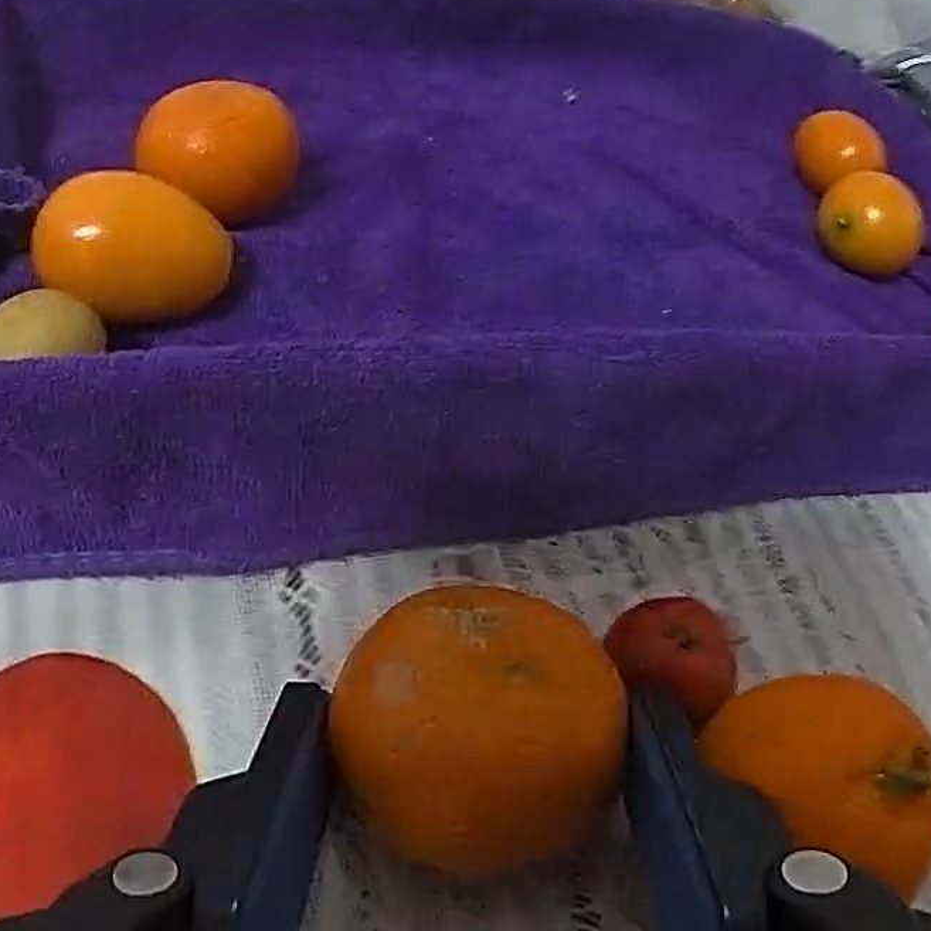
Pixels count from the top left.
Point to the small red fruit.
(670, 648)
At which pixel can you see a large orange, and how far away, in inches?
(475, 778), 3.7 inches
